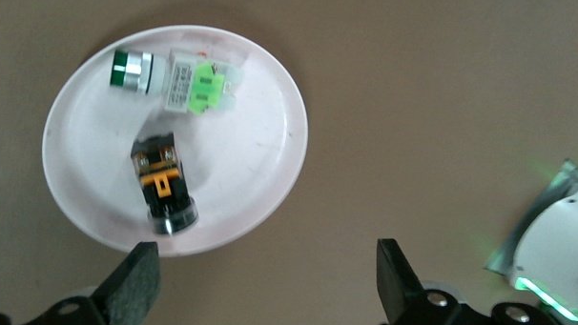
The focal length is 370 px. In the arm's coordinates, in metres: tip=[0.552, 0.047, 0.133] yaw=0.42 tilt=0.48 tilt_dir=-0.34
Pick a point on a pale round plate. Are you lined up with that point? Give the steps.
Pale round plate: at (258, 163)
Going straight down, the gripper lands at: (214, 120)
Gap right in the picture ≈ 0.033 m
Gap up in the picture ≈ -0.046 m
Picture right, in the arm's axes = (cos(yaw), sin(yaw)) = (cos(0.42), sin(0.42)) = (0.913, 0.408)
Picture up, in the arm's axes = (-sin(yaw), cos(yaw)) = (-0.408, 0.913)
Move = gap right * picture right + gap up * picture up = 0.033 * (0.913, 0.408) + (-0.046) * (-0.408, 0.913) = (0.049, -0.029) m
New position = tip + move = (0.552, 0.047) + (0.049, -0.029) = (0.601, 0.018) m
Distance to move = sqrt(0.049^2 + (-0.029)^2) = 0.057 m
Lined up (within 0.02 m)? 0.057 >= 0.02, so no
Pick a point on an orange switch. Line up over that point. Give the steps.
Orange switch: at (162, 183)
Going straight down, the gripper lands at: (214, 120)
Gap right in the picture ≈ -0.044 m
Gap up in the picture ≈ -0.023 m
Picture right, in the arm's axes = (cos(yaw), sin(yaw)) = (cos(0.42), sin(0.42)) = (0.913, 0.408)
Picture up, in the arm's axes = (-sin(yaw), cos(yaw)) = (-0.408, 0.913)
Move = gap right * picture right + gap up * picture up = -0.044 * (0.913, 0.408) + (-0.023) * (-0.408, 0.913) = (-0.031, -0.039) m
New position = tip + move = (0.552, 0.047) + (-0.031, -0.039) = (0.521, 0.008) m
Distance to move = sqrt((-0.031)^2 + (-0.039)^2) = 0.050 m
Lined up already (within 0.02 m)? 0.050 >= 0.02, so no
